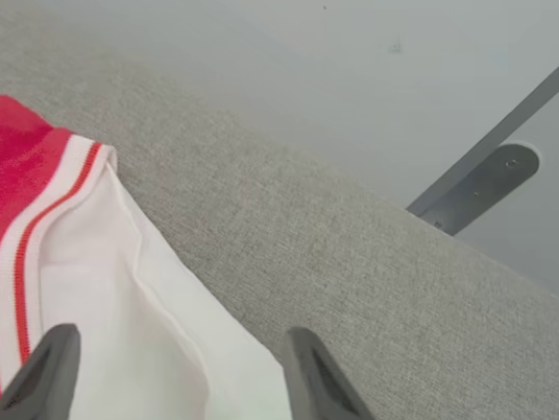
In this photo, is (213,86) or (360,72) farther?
(213,86)

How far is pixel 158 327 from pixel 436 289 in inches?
5.88

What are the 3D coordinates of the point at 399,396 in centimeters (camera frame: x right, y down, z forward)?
(5.0, 7.8, 21.9)

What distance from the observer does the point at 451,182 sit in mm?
568

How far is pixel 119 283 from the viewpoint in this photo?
0.17 meters

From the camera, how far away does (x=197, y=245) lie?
0.23 m

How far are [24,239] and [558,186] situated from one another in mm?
528

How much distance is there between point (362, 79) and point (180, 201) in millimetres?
282

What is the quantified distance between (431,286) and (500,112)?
0.24m

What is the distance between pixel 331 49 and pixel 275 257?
0.28m

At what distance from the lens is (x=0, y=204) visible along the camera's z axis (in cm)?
17.0

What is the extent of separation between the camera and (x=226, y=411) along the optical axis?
16.5 centimetres

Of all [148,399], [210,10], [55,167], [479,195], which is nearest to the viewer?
[148,399]

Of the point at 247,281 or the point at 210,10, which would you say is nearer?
the point at 247,281

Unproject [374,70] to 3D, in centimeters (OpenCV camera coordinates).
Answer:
(7.4, -11.1, 46.4)

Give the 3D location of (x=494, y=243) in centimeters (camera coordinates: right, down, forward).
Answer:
(24.0, 4.2, 63.9)

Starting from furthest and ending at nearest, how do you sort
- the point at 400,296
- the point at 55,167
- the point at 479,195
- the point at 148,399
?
the point at 479,195, the point at 400,296, the point at 55,167, the point at 148,399

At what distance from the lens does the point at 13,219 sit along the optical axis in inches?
6.62

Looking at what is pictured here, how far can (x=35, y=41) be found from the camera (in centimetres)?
27.0

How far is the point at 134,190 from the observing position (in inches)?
8.99

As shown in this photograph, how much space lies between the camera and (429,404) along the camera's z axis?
8.75 inches

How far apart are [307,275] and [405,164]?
307mm

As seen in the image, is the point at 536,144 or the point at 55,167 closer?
the point at 55,167
